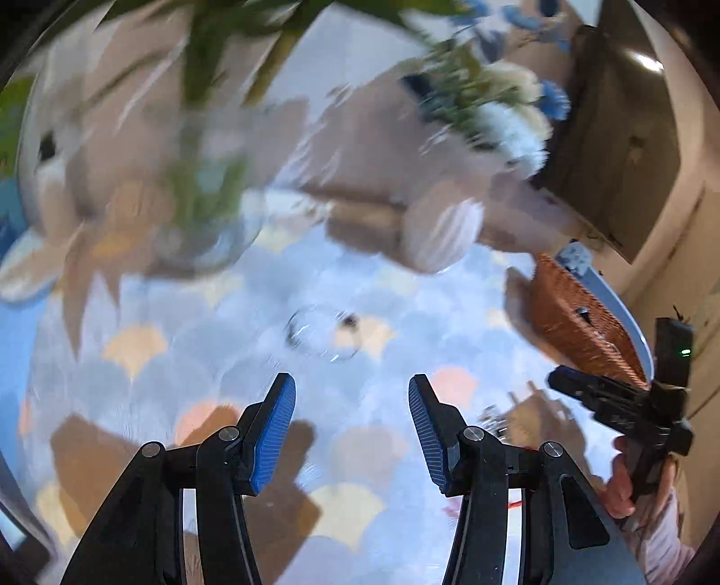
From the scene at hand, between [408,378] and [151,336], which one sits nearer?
[151,336]

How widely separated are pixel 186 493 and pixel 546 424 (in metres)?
0.323

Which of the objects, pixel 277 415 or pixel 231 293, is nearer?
pixel 277 415

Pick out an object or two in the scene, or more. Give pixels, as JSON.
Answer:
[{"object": "thin wire bangle", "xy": [322, 333]}]

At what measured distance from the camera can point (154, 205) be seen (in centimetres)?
24.4

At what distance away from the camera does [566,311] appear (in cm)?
27.1

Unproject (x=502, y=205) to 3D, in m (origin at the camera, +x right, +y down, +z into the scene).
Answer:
(0.290, -0.200, 0.463)

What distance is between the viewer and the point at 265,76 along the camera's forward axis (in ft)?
0.488

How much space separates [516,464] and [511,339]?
0.921 feet

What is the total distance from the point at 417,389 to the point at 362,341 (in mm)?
134

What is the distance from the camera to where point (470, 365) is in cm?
25.4

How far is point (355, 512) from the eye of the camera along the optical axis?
13.8cm

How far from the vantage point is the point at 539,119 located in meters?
0.205

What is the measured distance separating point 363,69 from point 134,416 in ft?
1.315

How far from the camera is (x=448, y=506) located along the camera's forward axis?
0.494 feet

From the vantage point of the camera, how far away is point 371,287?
290mm

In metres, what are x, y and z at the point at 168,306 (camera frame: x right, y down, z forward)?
(-0.157, -0.001, 0.197)

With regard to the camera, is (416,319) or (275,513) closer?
(275,513)
